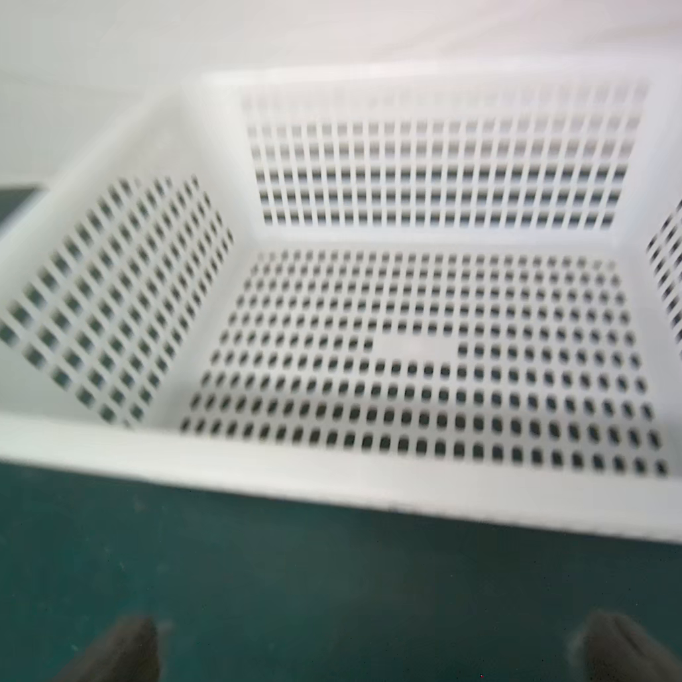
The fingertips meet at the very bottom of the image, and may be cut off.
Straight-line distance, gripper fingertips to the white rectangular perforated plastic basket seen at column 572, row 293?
~10.9 inches

